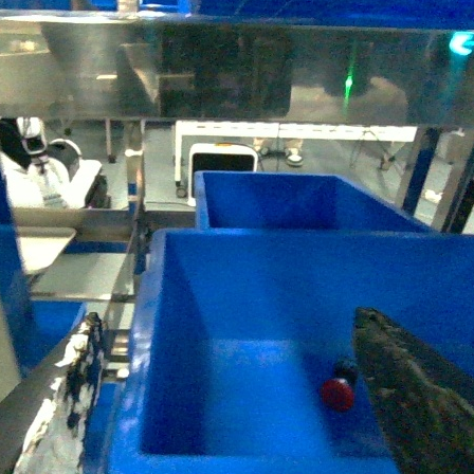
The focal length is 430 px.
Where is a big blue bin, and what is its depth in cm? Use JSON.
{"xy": [343, 204], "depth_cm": 95.1}
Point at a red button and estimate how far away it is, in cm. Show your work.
Position in the image: (338, 395)
Edges: (327, 405), (348, 384)
Span in pixels = √((348 - 327)² + (405 - 384)²) = 30 px
True span ≈ 3.6 cm
Depth = focal length × true span / span in pixels = 430 × 3.6 / 30 = 51.6 cm
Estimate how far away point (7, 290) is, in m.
0.237
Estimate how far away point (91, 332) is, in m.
0.089
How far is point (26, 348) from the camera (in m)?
0.266
